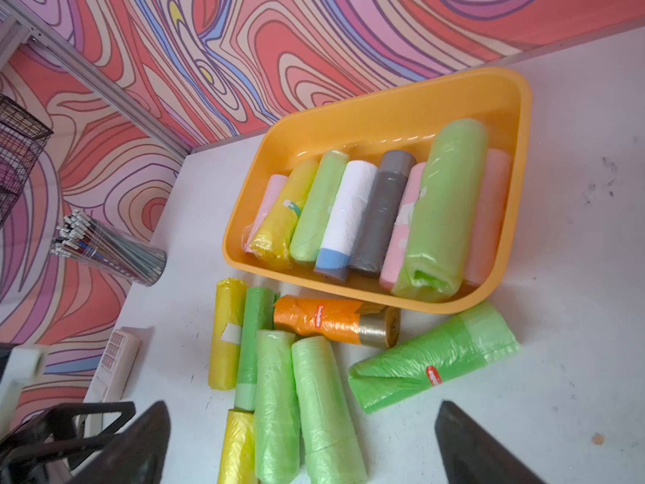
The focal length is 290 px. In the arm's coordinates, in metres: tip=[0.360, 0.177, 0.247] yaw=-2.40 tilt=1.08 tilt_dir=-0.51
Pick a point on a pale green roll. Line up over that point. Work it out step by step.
Pale green roll: pixel (442, 207)
Spot straight below the gripper: (429, 429)
Error right in the picture: about 0.059 m
Error up in the picture: about 0.155 m
Picture right, in the arm's axes = (cos(yaw), sin(yaw)) = (cos(-2.40), sin(-2.40)) = (-0.737, -0.675)
Picture up, in the arm's axes = (-sin(yaw), cos(yaw)) = (0.675, -0.737)
Move = error right * picture right + error up * picture up = 0.059 * (-0.737, -0.675) + 0.155 * (0.675, -0.737) = (0.061, -0.154) m
Target = tip + move = (0.360, 0.177) + (0.061, -0.154) = (0.421, 0.023) m
Distance to move = sqrt(0.061^2 + (-0.154)^2) = 0.166 m
Lined up before the move (within 0.02 m)? 0.166 >= 0.02, so no
